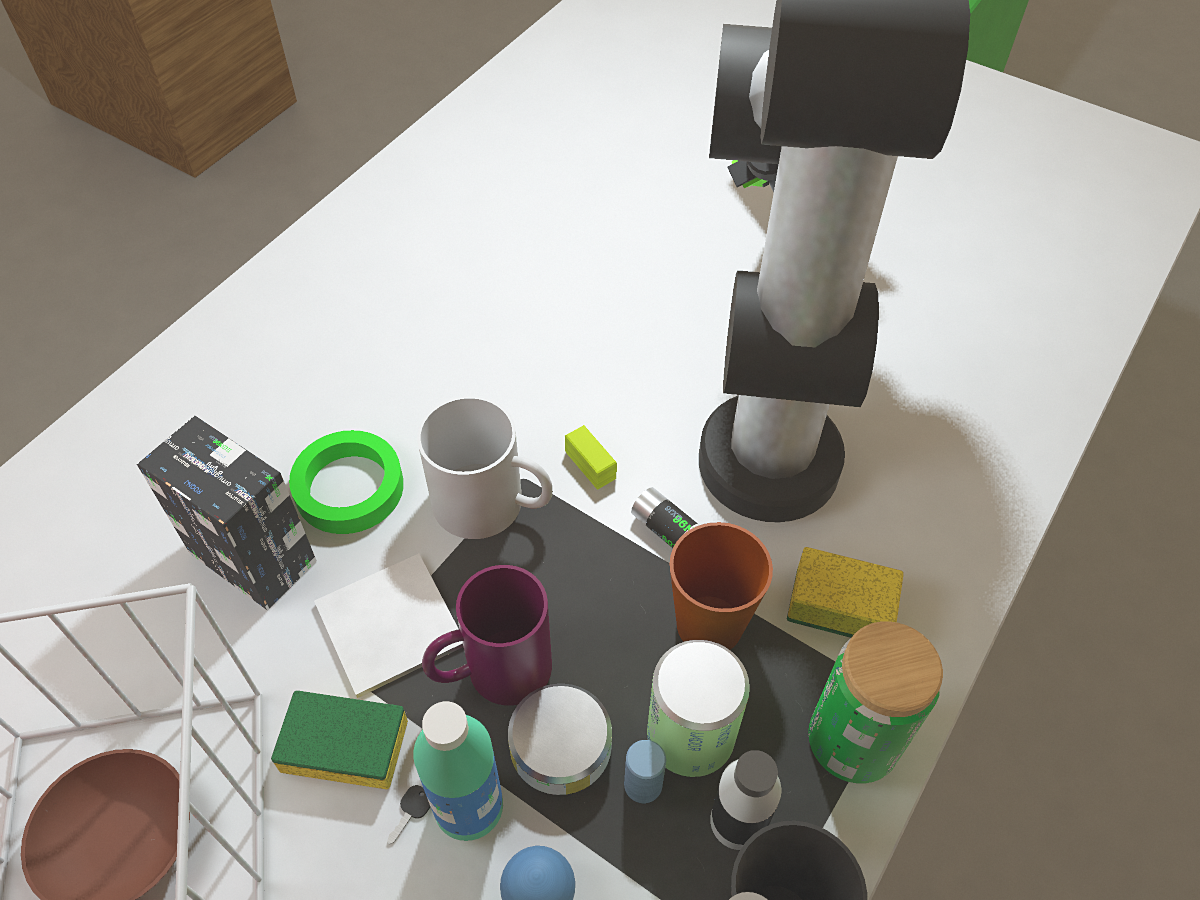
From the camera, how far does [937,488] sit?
1.056 meters

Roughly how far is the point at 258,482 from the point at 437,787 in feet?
0.966

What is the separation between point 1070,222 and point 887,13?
72.8 centimetres

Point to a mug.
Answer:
[473, 447]

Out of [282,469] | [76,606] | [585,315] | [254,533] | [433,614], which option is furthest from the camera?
[585,315]

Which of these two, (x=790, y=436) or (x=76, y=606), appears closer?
(x=76, y=606)

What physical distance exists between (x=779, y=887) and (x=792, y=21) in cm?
62.7

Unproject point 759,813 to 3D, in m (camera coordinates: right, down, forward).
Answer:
(0.116, 0.265, 0.783)

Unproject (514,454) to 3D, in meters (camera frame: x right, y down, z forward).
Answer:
(-0.077, 0.004, 0.963)

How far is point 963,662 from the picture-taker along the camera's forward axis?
3.108ft

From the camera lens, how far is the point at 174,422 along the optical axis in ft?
3.601

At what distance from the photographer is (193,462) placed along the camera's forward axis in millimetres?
889

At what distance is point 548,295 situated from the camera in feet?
3.957

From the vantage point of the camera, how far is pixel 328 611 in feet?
3.163

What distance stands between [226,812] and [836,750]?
0.492 m

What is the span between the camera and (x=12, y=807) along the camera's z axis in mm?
862

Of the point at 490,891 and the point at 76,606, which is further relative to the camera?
the point at 490,891

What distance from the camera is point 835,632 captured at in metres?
0.960
